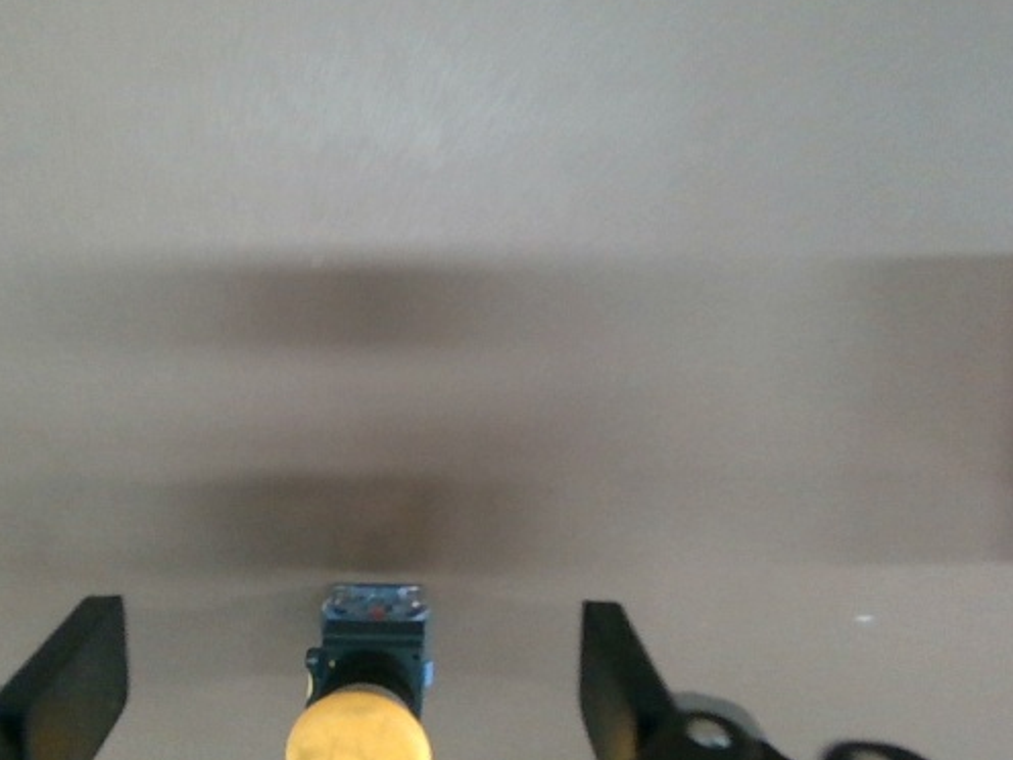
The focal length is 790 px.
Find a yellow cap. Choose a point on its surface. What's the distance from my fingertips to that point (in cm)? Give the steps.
Where the fingertips would meet: pixel (361, 624), depth ≈ 16.4 cm
Yellow cap: pixel (356, 746), depth ≈ 20.3 cm
Ahead = object depth − fingertip depth = 20.3 − 16.4 = 3.9 cm
Right of the fingertips ≈ -0.4 cm
Down from the fingertips ≈ 4.6 cm
Straight-line distance = √(ahead² + right² + down²) = √(3.9² + (-0.4)² + 4.6²) = 6.0 cm
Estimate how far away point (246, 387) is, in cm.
26.8
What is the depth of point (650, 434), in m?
0.27
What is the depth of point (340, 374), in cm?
26.8
